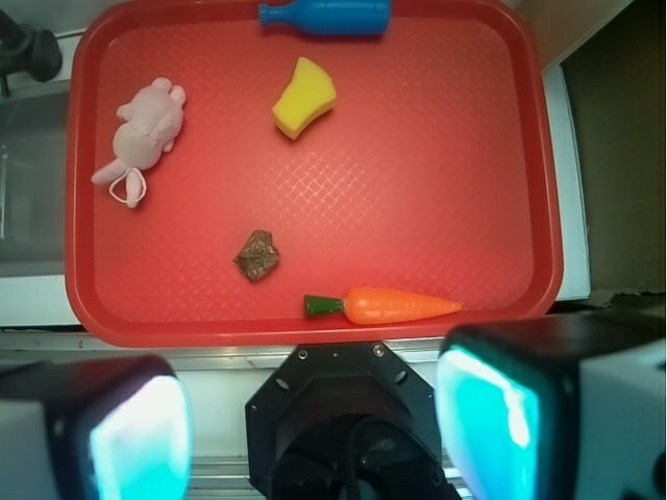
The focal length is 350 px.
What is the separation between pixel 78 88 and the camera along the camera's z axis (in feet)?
0.898

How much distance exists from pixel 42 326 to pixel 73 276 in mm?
76

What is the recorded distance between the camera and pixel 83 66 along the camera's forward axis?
27.6 centimetres

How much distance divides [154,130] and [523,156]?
317mm

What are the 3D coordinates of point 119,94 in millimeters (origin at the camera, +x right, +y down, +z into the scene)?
(-171, -140, 286)

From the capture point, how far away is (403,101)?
29.6 cm

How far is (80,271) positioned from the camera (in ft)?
0.865

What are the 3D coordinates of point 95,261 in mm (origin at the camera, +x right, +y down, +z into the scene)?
(-182, 6, 274)

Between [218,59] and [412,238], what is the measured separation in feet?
0.748

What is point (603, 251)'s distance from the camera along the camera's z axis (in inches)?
11.71

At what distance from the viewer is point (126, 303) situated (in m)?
0.274

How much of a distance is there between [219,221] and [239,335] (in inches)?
3.72

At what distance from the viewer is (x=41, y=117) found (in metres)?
0.296

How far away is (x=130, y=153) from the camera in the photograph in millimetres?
267

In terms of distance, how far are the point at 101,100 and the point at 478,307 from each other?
0.369 m

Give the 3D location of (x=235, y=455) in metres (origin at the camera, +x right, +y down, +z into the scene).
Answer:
(-0.068, 0.168, 0.280)

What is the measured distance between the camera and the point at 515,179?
297mm

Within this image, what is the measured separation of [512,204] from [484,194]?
1.08 inches
